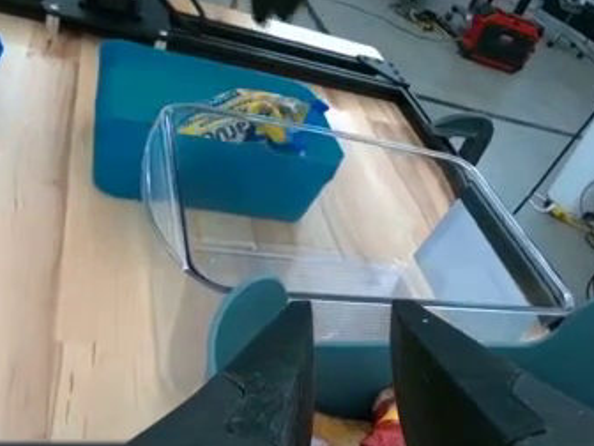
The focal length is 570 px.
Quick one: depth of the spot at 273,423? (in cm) It's 6.3 cm away.
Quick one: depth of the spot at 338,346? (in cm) It's 27.7 cm away.
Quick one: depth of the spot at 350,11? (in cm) It's 351.9 cm away.
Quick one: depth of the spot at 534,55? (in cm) It's 438.2 cm away.
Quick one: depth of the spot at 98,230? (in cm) It's 38.7 cm away.
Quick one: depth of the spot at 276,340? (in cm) It's 8.5 cm away.
